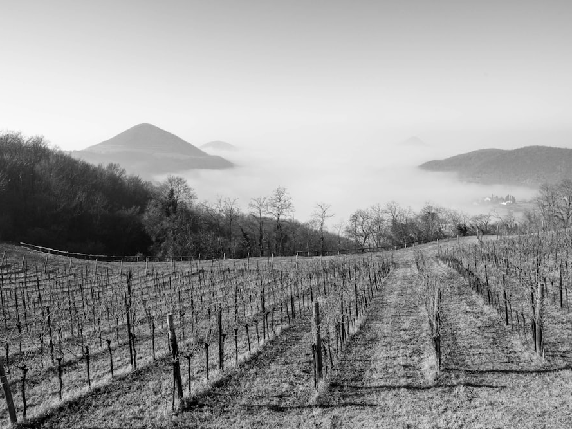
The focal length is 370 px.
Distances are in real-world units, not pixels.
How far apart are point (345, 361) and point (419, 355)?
98.4 inches

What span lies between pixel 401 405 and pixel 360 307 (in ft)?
31.5

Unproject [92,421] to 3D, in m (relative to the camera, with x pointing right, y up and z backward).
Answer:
(-4.69, -5.03, -8.88)

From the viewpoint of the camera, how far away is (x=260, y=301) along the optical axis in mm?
22047

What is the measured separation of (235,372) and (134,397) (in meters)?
2.96

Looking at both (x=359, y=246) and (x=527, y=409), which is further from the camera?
(x=359, y=246)

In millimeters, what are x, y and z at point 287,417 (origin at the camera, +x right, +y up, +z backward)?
(27, -4919, -8946)

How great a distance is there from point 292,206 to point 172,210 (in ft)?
65.7

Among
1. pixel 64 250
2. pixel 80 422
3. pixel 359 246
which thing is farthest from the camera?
pixel 359 246

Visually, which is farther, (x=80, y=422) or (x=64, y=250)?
(x=64, y=250)

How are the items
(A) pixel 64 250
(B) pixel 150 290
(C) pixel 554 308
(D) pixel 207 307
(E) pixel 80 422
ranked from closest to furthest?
(E) pixel 80 422 < (C) pixel 554 308 < (D) pixel 207 307 < (B) pixel 150 290 < (A) pixel 64 250

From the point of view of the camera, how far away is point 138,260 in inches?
1875

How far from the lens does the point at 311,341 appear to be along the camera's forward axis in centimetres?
1431

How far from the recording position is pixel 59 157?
65556 mm

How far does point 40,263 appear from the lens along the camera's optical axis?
35508 mm

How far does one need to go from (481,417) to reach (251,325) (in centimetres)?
1052

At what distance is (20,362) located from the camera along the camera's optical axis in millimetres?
12878

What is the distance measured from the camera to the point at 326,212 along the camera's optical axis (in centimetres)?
7269

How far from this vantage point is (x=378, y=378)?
1093cm

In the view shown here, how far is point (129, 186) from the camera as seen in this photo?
236 ft

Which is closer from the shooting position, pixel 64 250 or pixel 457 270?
pixel 457 270

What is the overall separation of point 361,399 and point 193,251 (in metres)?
49.4

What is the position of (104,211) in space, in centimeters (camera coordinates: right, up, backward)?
(-2941, 50, -5930)
